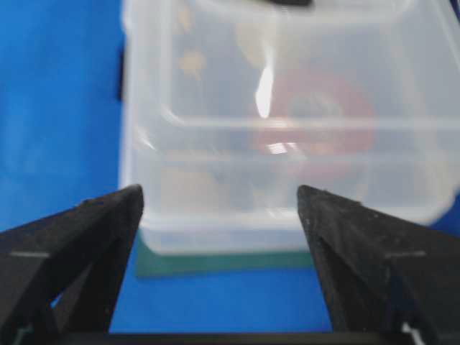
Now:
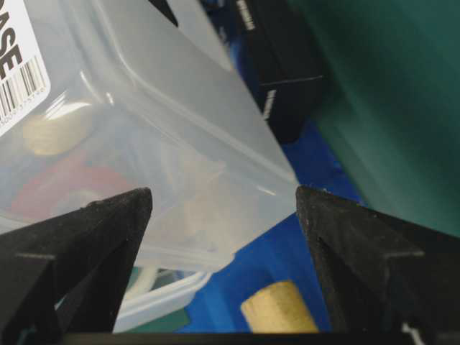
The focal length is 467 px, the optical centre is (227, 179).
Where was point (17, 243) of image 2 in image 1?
on the gripper
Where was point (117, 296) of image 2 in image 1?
on the gripper
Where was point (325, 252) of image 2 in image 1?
on the gripper
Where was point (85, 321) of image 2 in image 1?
on the gripper
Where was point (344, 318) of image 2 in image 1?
on the gripper
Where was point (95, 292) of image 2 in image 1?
on the gripper
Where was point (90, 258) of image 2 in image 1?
on the gripper
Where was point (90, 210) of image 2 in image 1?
on the gripper
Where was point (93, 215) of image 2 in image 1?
on the gripper
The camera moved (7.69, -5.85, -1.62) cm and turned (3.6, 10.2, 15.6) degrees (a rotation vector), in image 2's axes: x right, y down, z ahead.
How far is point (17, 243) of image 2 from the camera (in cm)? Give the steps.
Match in image 1: it moves with the camera, so can't triangulate
Estimated depth ≈ 9.6 cm
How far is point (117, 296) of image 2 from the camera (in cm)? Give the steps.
Match in image 1: it moves with the camera, so can't triangulate
Estimated depth ≈ 12.9 cm
